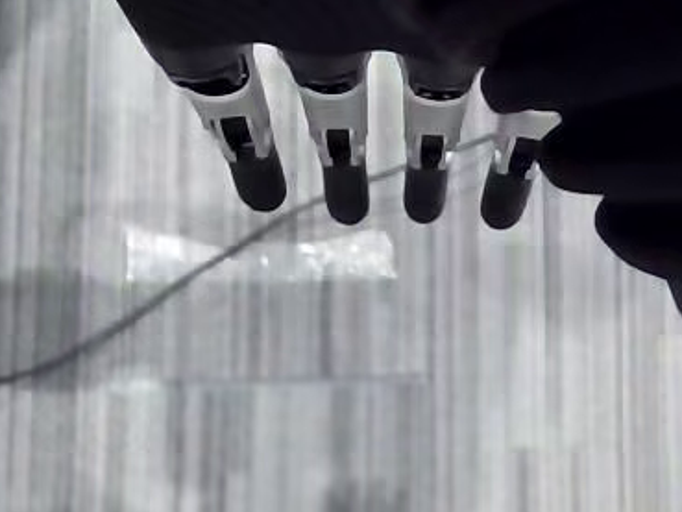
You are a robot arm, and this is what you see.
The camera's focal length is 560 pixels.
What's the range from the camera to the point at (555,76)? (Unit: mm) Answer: roughly 67mm
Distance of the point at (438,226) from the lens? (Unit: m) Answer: roughly 0.630m
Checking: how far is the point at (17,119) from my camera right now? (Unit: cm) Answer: roughly 54.6cm
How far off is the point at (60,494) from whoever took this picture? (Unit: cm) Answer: roughly 50.5cm
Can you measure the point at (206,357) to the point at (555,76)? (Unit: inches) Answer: roughly 20.5in
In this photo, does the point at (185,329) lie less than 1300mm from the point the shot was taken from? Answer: yes
